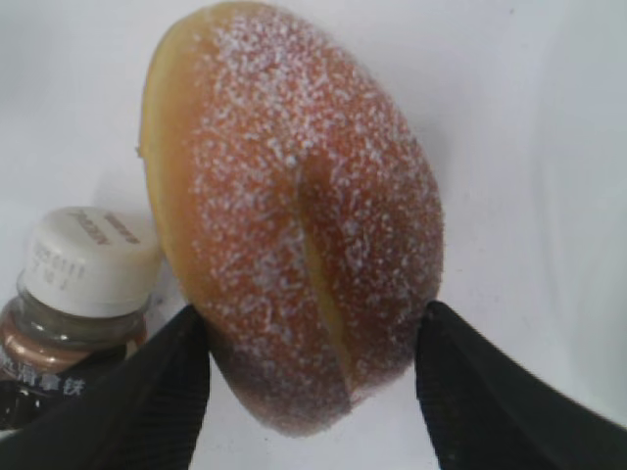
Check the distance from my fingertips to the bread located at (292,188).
42 mm
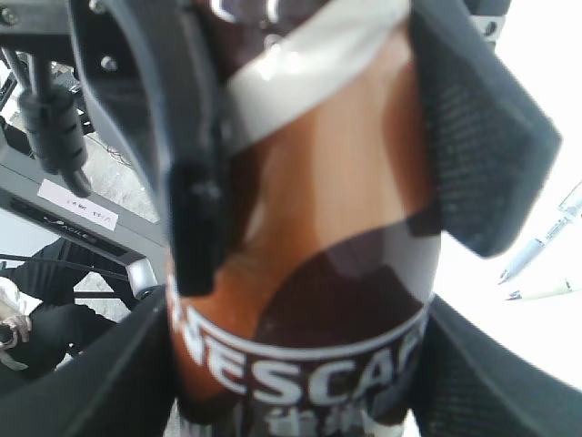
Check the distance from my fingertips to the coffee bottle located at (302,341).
44 mm
